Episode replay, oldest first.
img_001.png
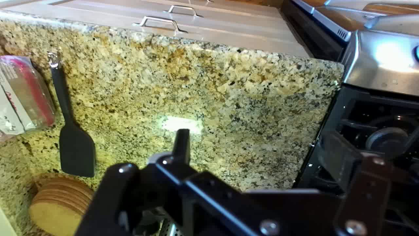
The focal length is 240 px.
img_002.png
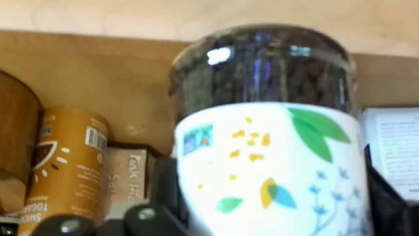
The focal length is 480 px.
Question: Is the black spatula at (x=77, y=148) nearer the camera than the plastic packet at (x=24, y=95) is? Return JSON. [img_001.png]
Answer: {"estimate": false}

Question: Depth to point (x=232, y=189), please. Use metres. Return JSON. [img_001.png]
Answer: {"estimate_m": 0.089}

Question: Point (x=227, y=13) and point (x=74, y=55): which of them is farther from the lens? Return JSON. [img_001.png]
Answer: {"estimate": "point (x=227, y=13)"}

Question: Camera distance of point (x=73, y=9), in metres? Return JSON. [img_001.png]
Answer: {"estimate_m": 0.571}

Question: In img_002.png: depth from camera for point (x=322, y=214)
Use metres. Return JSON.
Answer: {"estimate_m": 0.123}

